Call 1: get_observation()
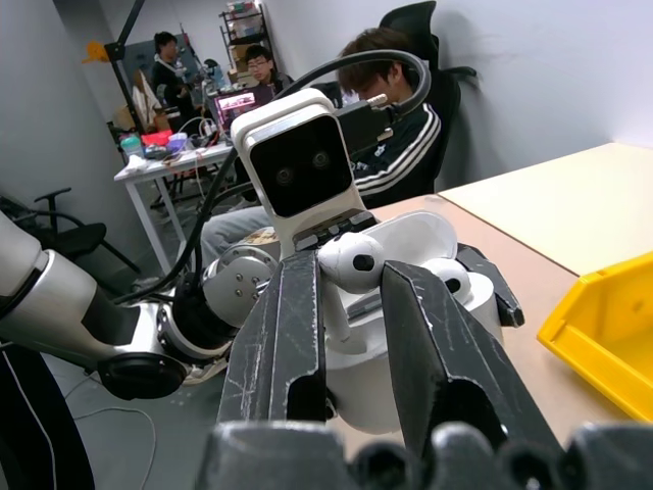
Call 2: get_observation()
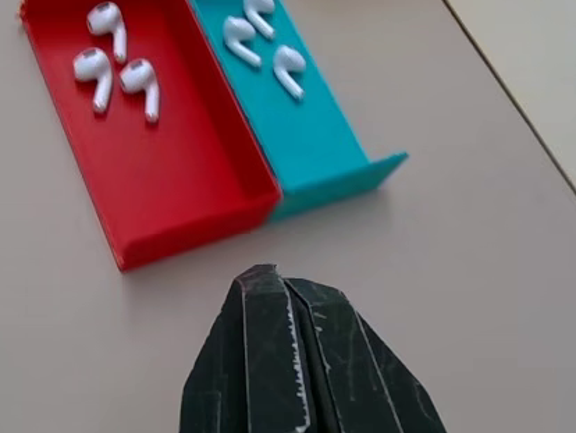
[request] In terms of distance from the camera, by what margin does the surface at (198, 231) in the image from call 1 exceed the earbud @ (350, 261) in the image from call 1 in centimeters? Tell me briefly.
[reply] Roughly 17 cm farther from the camera.
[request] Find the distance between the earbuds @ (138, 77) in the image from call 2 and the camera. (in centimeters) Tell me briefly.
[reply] Somewhere near 26 cm.
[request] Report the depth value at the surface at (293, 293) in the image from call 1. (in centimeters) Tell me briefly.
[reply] 7 cm.
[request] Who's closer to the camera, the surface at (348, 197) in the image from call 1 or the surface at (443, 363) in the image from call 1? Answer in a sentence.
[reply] The surface at (443, 363) in the image from call 1 is in front.
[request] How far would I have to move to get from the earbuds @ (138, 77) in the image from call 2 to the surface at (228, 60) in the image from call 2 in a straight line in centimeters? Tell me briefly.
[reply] Straight line: 6 cm.
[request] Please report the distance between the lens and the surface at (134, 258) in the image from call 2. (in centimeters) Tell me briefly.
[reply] 22 cm from the camera.
